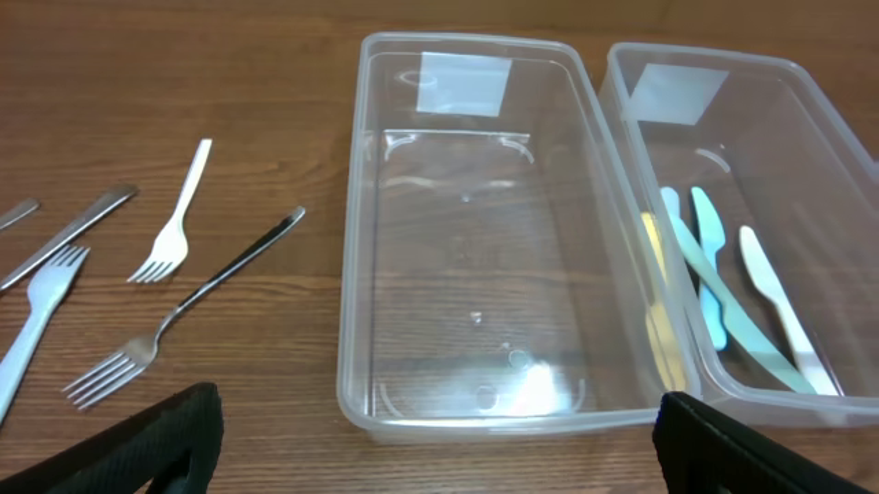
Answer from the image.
1. Does the metal handle at [120, 192] lie to the left of the claw here?
Options: Yes | No
Yes
2. Which way should someone move the white fork at [169, 253] so it appears centred left-to-right in the photo, with the camera unchanged?
Options: left | right
right
